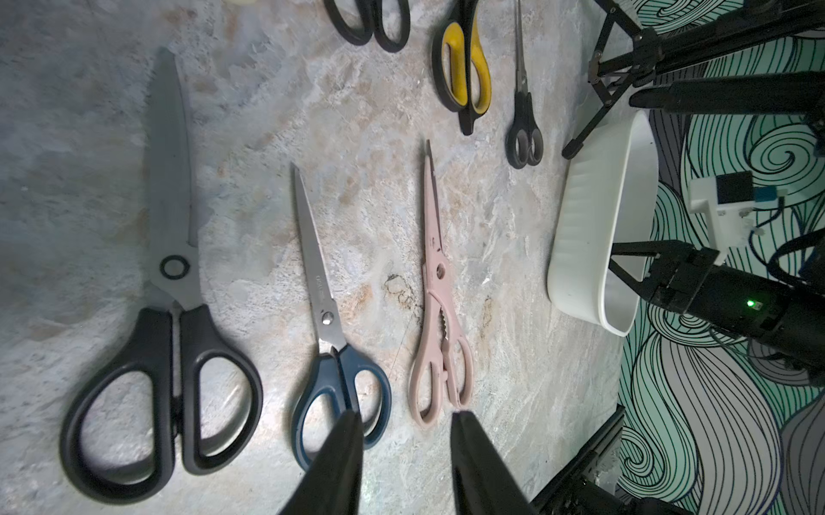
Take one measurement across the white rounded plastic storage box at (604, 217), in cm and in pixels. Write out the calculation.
Physical size ≈ 21.7 cm
Edge pixels: (587, 320), (622, 119)
Size in pixels = √((622 − 587)² + (320 − 119)²) = 204 px
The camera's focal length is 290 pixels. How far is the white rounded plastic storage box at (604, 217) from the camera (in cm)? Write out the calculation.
Distance from the camera = focal length × physical size ÷ size in pixels = 290 × 21.7 ÷ 204 = 30.8 cm
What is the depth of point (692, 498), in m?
0.590
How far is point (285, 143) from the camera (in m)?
0.151
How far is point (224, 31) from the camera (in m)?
0.131
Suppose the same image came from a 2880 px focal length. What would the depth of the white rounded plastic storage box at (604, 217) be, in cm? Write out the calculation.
Distance from the camera = focal length × physical size ÷ size in pixels = 2880 × 21.7 ÷ 204 = 306.4 cm
